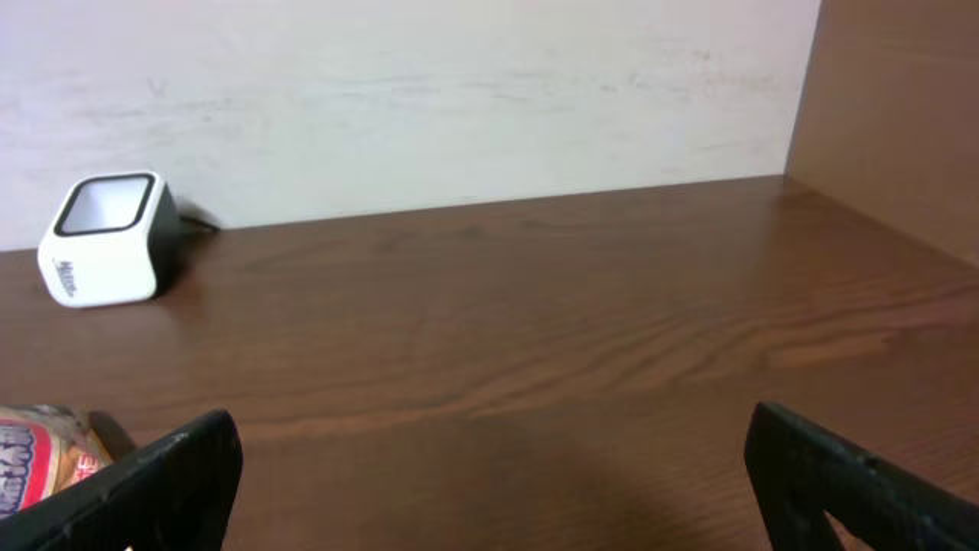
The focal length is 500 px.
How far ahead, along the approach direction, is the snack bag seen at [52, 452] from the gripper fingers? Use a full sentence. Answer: The remaining forward travel before the fingers are even with the snack bag is 114 millimeters.
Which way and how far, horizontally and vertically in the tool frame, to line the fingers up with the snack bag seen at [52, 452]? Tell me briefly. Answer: It's 218 millimeters to the left and 113 millimeters down.
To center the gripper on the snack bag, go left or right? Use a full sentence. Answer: Aligning the TCP with the snack bag requires a shift to the left.
